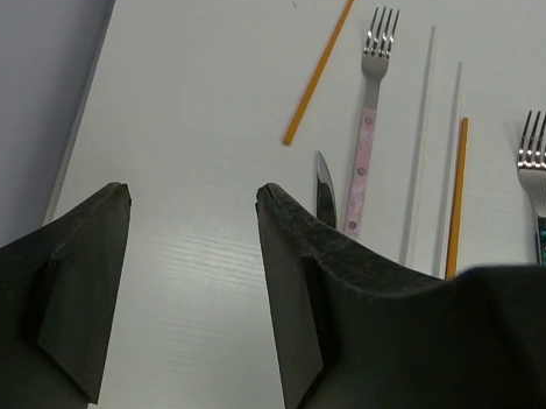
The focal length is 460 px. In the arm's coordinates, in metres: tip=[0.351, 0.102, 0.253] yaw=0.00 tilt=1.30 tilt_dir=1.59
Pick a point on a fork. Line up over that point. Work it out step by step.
Fork: at (534, 146)
Going straight down, the gripper lands at: (226, 274)
Error right in the picture ≈ 0.264 m
Error up in the picture ≈ 0.098 m
Picture right, in the arm's axes = (cos(yaw), sin(yaw)) = (cos(0.00), sin(0.00)) = (1.000, 0.000)
Picture up, in the arm's axes = (-sin(yaw), cos(yaw)) = (0.000, 1.000)
Move = error right × picture right + error up × picture up = 0.264 × (1.000, 0.000) + 0.098 × (0.000, 1.000) = (0.264, 0.098) m
Target = tip + move = (0.351, 0.102) + (0.264, 0.098) = (0.615, 0.200) m
Length of the move = √(0.264² + 0.098²) = 0.282 m
Lined up before moving (within 0.02 m)? 0.282 ≥ 0.02, so no
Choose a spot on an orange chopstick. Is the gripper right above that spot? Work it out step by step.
Orange chopstick: at (348, 6)
Going straight down, the gripper lands at: (226, 274)
Error right in the picture ≈ 0.126 m
Error up in the picture ≈ 0.248 m
Picture right, in the arm's axes = (cos(yaw), sin(yaw)) = (cos(0.00), sin(0.00)) = (1.000, 0.000)
Picture up, in the arm's axes = (-sin(yaw), cos(yaw)) = (0.000, 1.000)
Move = error right × picture right + error up × picture up = 0.126 × (1.000, 0.000) + 0.248 × (0.000, 1.000) = (0.126, 0.248) m
Target = tip + move = (0.351, 0.102) + (0.126, 0.248) = (0.477, 0.350) m
Length of the move = √(0.126² + 0.248²) = 0.278 m
Lined up (within 0.02 m)? 0.278 ≥ 0.02, so no
